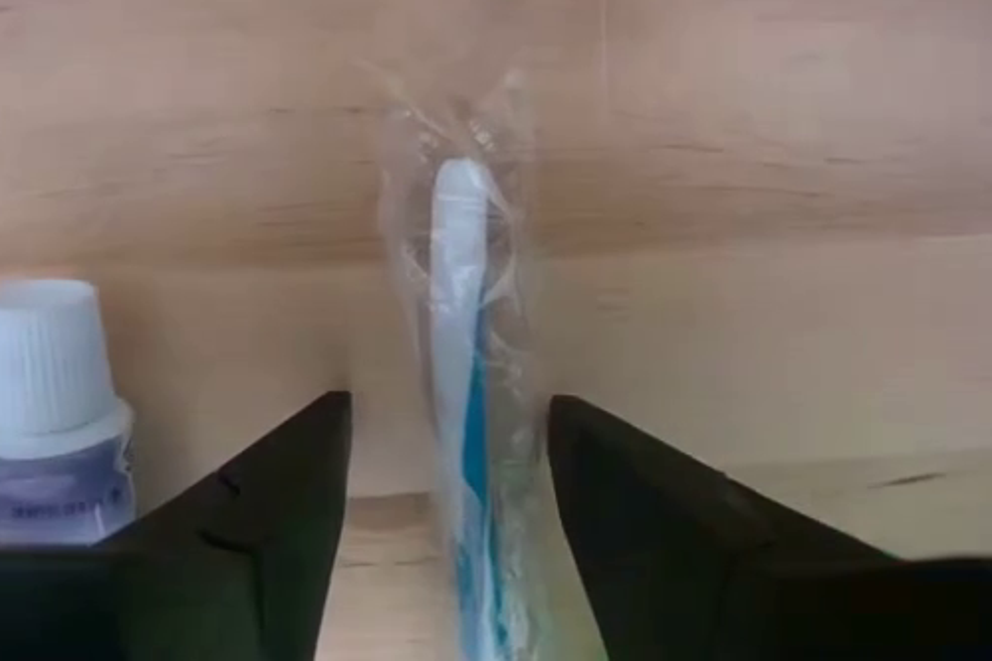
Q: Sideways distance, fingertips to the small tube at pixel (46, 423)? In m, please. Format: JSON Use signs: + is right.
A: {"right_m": -0.058}
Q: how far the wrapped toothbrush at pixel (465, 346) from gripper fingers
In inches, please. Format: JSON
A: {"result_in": 0.6}
